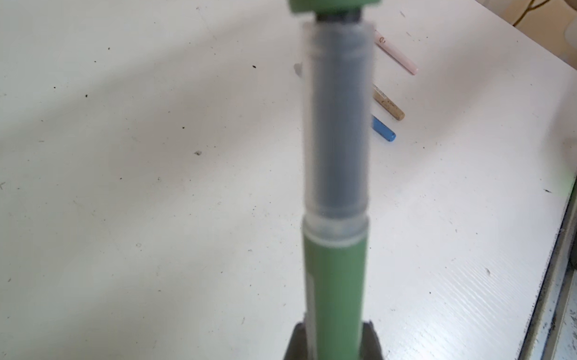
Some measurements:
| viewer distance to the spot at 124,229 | 26.8cm |
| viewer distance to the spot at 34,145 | 29.4cm |
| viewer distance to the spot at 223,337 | 24.0cm |
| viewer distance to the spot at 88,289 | 24.7cm |
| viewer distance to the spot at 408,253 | 28.0cm |
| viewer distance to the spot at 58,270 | 25.1cm |
